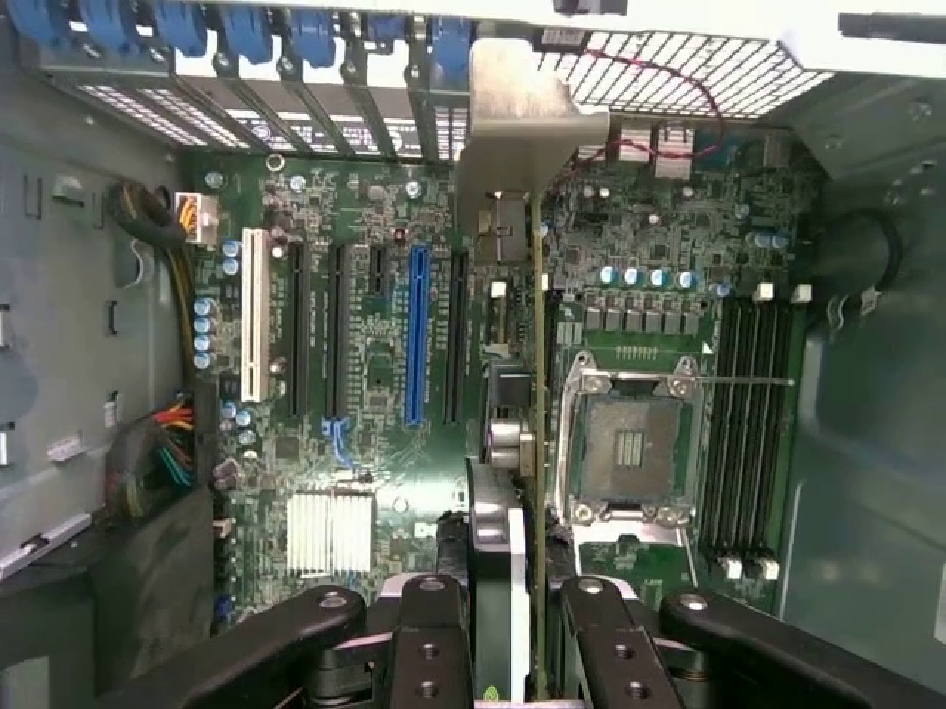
[request] Please tell me the depth of the empty processor socket at (634, 443) as seen from the camera.
A. 312 mm B. 52 mm C. 172 mm D. 95 mm
[reply] A
[request] For my lab report, what is the width of the empty processor socket at (634, 443)?
A. 220 mm B. 48 mm C. 103 mm
[reply] B
